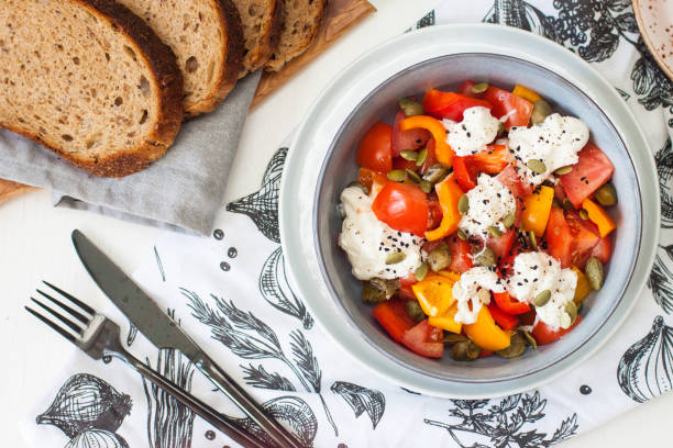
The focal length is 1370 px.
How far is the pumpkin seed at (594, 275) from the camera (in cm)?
93.3
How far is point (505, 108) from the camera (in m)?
0.94
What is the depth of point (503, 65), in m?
0.95
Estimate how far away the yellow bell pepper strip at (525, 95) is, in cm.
94.3
